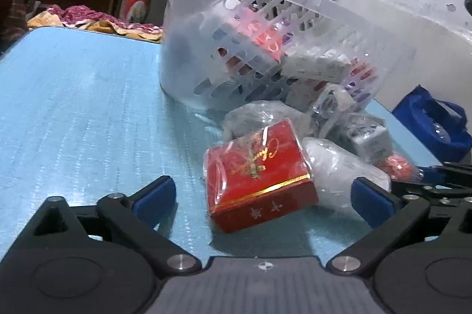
The red gift box seen at (257, 175) measures 5 cm across.
In this photo, of the red gift box seen at (257, 175) and the blue bag, the more distant one is the blue bag.
The distance from the basket seen at (247, 36) to the blue bag seen at (417, 111) is 67 cm.
